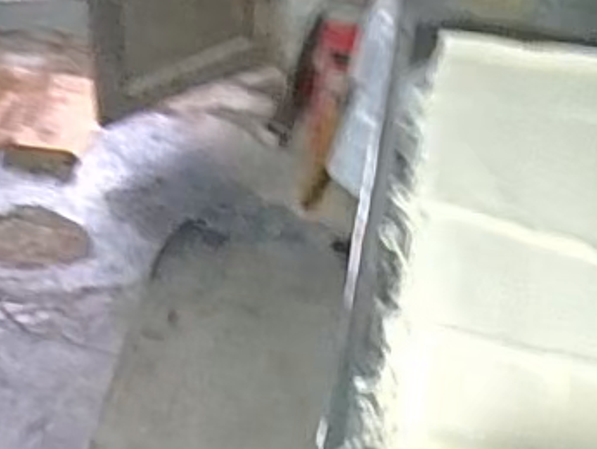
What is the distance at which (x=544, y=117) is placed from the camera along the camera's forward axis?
1.02 metres

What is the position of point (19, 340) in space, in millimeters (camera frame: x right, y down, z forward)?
(-517, 216, 1795)

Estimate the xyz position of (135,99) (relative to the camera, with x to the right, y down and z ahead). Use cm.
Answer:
(-36.2, -27.6, 217.9)

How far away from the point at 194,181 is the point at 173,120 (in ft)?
0.61

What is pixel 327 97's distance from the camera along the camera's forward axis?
219.4 centimetres

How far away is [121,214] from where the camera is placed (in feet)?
6.92

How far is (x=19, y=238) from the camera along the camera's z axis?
2016mm

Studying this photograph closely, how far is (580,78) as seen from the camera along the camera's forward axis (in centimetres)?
107.3

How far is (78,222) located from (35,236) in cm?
9.7

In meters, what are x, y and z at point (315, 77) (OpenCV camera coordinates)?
(0.039, -0.329, 2.200)

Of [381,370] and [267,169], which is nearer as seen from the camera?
[381,370]

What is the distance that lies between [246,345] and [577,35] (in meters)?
0.79

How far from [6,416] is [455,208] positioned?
3.466 feet

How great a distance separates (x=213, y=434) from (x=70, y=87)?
1.11m

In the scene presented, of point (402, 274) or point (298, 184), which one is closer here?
point (402, 274)

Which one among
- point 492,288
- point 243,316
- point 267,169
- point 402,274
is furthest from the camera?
point 267,169

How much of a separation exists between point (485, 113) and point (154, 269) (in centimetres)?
107.0

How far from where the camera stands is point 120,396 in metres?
1.71

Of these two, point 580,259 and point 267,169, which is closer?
point 580,259

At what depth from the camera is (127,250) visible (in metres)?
2.01

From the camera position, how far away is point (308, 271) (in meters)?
1.94

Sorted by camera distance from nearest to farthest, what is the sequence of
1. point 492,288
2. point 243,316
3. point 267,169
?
point 492,288 < point 243,316 < point 267,169

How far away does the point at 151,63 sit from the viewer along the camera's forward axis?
216.3 centimetres
